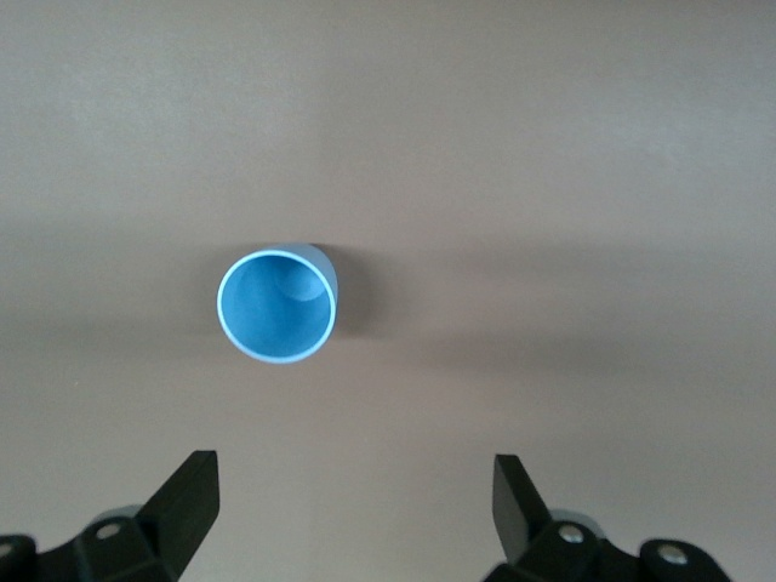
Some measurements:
lateral correction for the cup at column 278, row 306: 0.08 m to the left
the cup at column 278, row 306 forward separation from the fingertips along the tool axis: 0.24 m
